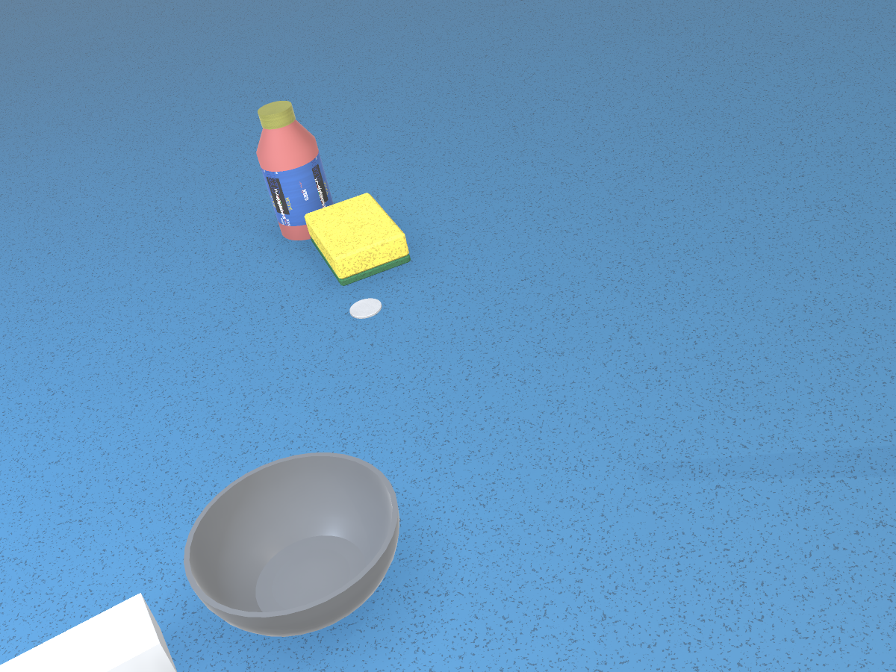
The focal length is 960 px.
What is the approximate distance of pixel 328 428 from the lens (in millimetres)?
646

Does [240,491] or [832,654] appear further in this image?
[240,491]

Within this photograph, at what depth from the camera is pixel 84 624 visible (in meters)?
0.500

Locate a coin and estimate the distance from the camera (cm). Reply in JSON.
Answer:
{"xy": [365, 308], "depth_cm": 75.7}

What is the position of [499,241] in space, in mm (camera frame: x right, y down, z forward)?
(43, -79, 808)

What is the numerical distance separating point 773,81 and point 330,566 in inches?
27.47

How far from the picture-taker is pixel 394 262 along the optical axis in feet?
2.628

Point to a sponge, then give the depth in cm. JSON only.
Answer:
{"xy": [357, 239], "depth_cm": 79.8}

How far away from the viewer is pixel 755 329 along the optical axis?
65.1 cm

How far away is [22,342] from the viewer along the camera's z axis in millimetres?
814

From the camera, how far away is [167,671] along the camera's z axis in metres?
0.493

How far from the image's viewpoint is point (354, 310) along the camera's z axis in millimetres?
757

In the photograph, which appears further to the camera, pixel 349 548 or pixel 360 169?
pixel 360 169

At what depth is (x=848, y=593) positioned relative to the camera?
47.0cm

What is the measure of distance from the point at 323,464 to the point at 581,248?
318 millimetres

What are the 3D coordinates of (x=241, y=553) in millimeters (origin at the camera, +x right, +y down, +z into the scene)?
(-117, 123, 545)

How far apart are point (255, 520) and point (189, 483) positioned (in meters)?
0.091

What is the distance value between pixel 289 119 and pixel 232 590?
0.442m

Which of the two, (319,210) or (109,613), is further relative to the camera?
(319,210)
